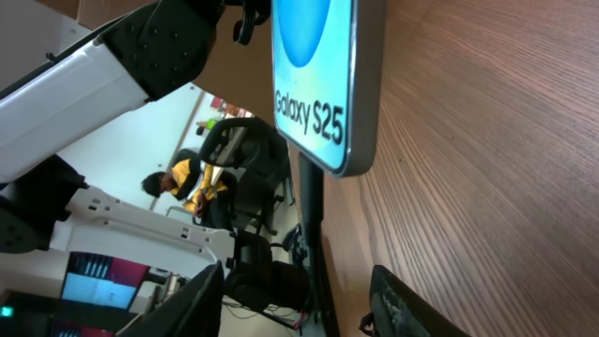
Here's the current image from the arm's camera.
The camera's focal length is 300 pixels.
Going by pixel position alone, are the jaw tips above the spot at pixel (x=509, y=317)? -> Yes.
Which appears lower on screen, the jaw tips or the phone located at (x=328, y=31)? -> The jaw tips.
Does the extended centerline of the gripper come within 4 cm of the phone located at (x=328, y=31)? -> No.
